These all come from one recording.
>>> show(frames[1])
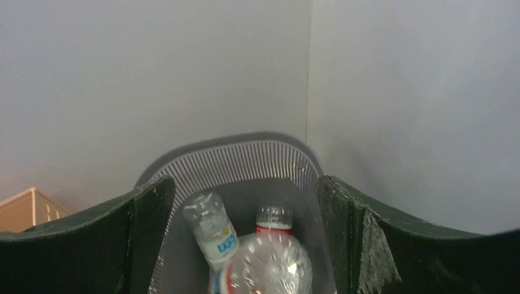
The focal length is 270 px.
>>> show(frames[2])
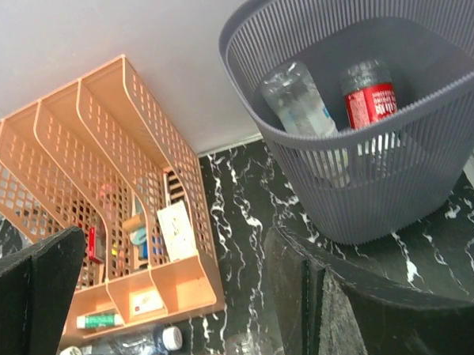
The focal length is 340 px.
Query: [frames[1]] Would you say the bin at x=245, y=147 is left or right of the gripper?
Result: Left.
